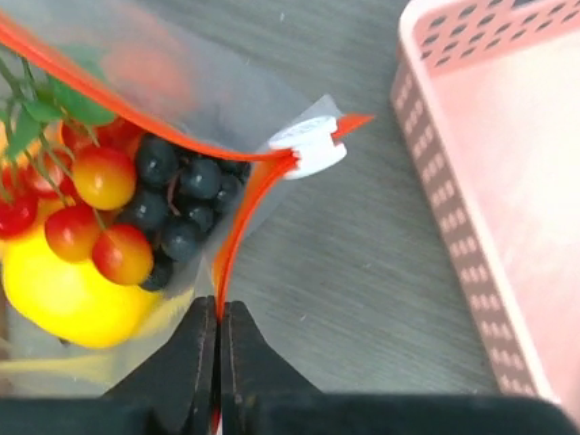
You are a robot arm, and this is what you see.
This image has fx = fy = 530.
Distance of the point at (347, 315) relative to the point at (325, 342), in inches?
Close to 0.8 inches.
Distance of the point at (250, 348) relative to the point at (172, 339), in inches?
Close to 0.7 inches.
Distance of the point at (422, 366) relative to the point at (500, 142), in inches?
Close to 5.5 inches.
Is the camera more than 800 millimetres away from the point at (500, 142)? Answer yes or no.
no
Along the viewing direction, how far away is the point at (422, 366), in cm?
Roughly 31.4 centimetres.
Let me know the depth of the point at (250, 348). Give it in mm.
It's 103 millimetres away.
